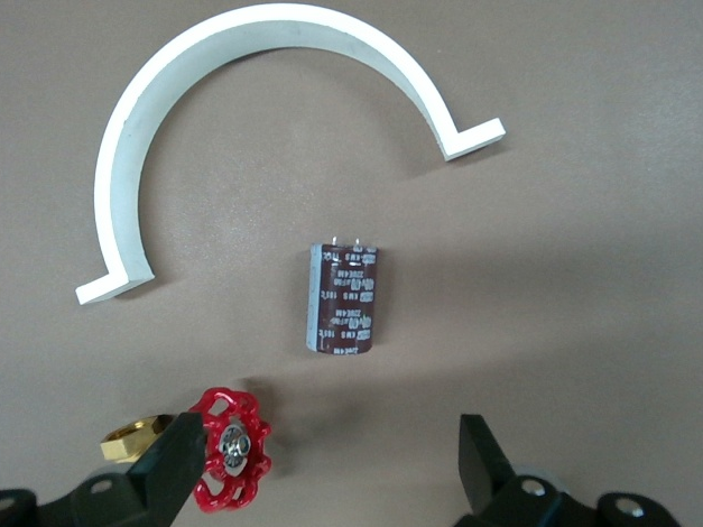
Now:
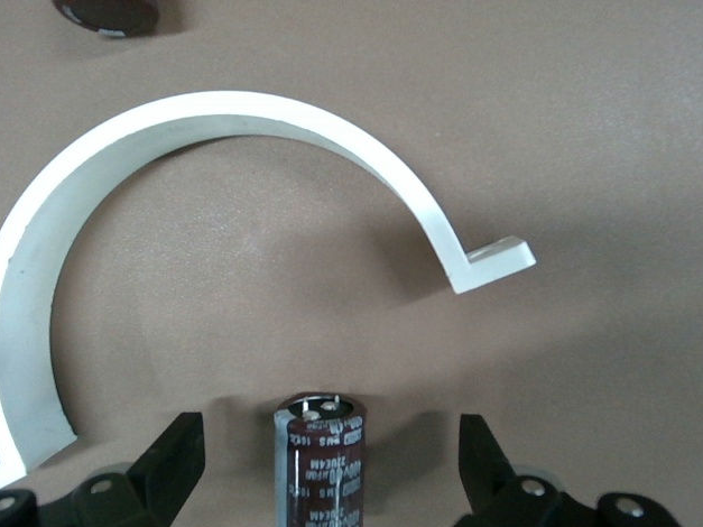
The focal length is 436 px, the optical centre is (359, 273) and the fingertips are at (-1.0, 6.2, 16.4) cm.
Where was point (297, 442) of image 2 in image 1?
[328, 258]
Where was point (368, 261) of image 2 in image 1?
[383, 147]
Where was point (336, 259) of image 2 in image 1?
[360, 145]
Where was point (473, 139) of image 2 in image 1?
[466, 56]
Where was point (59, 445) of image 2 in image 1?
[145, 277]
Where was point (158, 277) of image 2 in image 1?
[224, 153]
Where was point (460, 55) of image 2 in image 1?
out of view
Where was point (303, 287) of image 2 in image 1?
[334, 164]
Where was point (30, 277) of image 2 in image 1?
[133, 142]
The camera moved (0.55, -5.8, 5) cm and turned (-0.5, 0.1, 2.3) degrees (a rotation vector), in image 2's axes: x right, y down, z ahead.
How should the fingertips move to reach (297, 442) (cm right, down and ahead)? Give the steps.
Same point in image 1: (328, 258)
Lens distortion: small
Without the rotation = (328, 258) rotated by (0.5, -0.1, -2.3) degrees = (327, 255)
Shift in y = 255 - 442 = -187 px
Pixels from centre = 255 - 273 = -18 px
Depth = (focal length × move down - pixels from centre × move ahead) / shift = (436 × (-5.8) - (-18) × 5) / (-187) = (-2528.8 - (-90)) / (-187) = -2438.8 / (-187) = 13.0 cm
Right of the camera = (x - centre x) × depth / focal length = (297 - 359) × 13.0 / 436 = -1.8 cm
Down from the camera = (y - centre y) × depth / focal length = (442 - 273) × 13.0 / 436 = 5.0 cm
From the fingertips = (right, down, depth) - fingertips = (-1.8, 5.0, 13.0) - (-1.0, 6.2, 16.4) = (-0.8, -1.2, -3.4) cm
Between the fingers? maybe
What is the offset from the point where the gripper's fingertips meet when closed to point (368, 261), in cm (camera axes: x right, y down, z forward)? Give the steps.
Same point in image 1: (383, 147)
Lens distortion: small
Without the rotation = (383, 147) rotated by (0.5, -0.1, -2.3) degrees = (377, 142)
Shift in y = 142 - 261 = -119 px
Pixels from centre = 142 - 273 = -131 px
Depth = (focal length × move down - pixels from centre × move ahead) / shift = (436 × (-5.8) - (-131) × 5) / (-119) = (-2528.8 - (-655)) / (-119) = -1873.8 / (-119) = 15.7 cm
Right of the camera = (x - centre x) × depth / focal length = (368 - 359) × 15.7 / 436 = 0.3 cm
Down from the camera = (y - centre y) × depth / focal length = (261 - 273) × 15.7 / 436 = -0.4 cm
From the fingertips = (right, down, depth) - fingertips = (0.3, -0.4, 15.7) - (-1.0, 6.2, 16.4) = (1.3, -6.6, -0.7) cm
Between the fingers? no
